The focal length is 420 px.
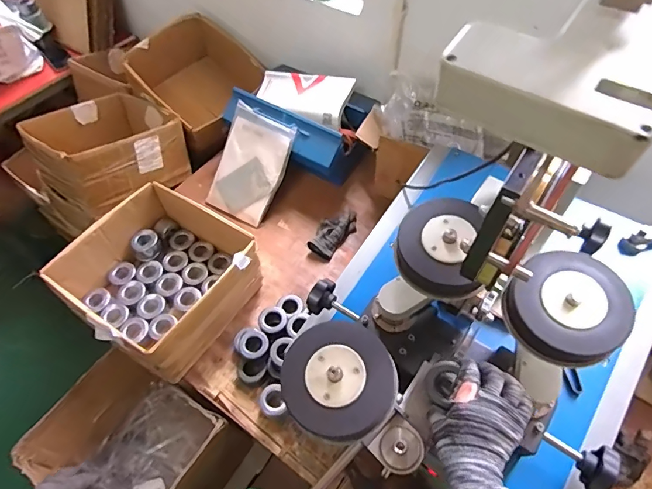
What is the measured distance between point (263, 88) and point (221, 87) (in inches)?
15.96

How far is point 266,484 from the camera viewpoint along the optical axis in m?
1.307

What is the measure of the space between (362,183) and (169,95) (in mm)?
740

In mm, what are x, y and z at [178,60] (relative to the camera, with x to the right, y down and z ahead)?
(-478, -596, 1365)

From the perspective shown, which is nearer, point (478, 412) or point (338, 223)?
point (478, 412)

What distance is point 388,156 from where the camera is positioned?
3.433 ft

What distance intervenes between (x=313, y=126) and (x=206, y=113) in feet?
2.187

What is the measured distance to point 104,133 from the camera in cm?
129.4

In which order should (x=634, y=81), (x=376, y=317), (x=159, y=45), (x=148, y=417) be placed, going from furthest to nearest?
(x=159, y=45)
(x=148, y=417)
(x=376, y=317)
(x=634, y=81)

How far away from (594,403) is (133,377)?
93.1cm

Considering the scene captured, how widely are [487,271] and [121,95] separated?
4.035 ft

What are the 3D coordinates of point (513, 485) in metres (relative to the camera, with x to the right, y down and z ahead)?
(0.268, 0.344, 0.611)

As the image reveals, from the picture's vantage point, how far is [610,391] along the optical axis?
0.684 meters

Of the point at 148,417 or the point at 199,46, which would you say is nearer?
the point at 148,417

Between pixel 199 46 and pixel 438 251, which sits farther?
pixel 199 46

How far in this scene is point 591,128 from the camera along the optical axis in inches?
8.48

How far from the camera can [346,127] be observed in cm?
109.8

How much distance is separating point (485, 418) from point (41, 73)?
5.801 feet

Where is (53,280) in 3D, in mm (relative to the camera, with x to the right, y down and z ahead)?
(-565, 74, 870)

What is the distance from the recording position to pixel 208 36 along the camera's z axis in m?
1.374

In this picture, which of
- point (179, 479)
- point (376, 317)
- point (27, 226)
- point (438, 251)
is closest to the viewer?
point (438, 251)

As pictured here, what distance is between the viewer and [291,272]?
105.3cm

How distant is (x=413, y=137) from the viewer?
101.4 cm
